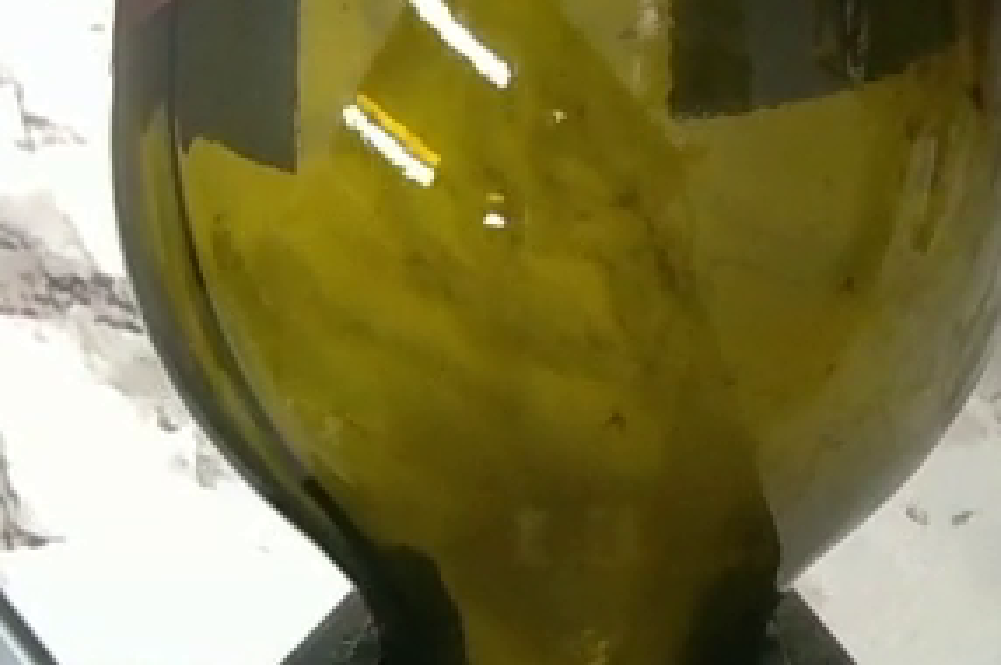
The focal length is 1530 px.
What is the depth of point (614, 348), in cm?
10.6
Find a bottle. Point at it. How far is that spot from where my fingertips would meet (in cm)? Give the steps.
Where the fingertips would meet: at (592, 616), depth ≈ 14.9 cm
Bottle: at (568, 43), depth ≈ 10.2 cm
Forward = object depth - fingertip depth = 10.2 - 14.9 = -4.7 cm
Right of the fingertips ≈ 0.0 cm
Down from the fingertips ≈ -4.4 cm
Distance = √(forward² + right² + down²) = √((-4.7)² + 0.0² + (-4.4)²) = 6.4 cm
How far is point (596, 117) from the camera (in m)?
0.102
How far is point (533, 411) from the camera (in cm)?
10.8
